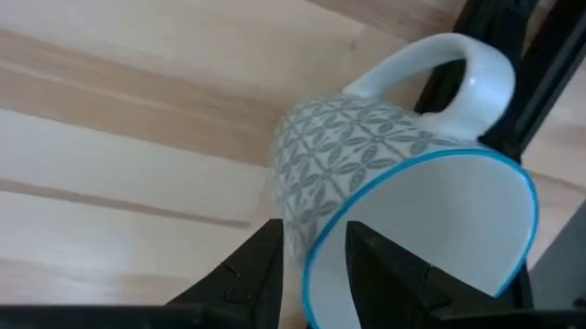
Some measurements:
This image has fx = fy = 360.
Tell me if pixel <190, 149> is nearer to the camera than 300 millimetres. Yep
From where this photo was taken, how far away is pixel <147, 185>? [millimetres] Roughly 200 millimetres
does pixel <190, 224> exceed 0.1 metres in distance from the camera Yep
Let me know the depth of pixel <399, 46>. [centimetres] Roughly 20.2 centimetres
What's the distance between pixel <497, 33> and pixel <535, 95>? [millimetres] Roughly 51 millimetres
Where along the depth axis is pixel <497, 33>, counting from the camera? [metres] Roughly 0.186 metres
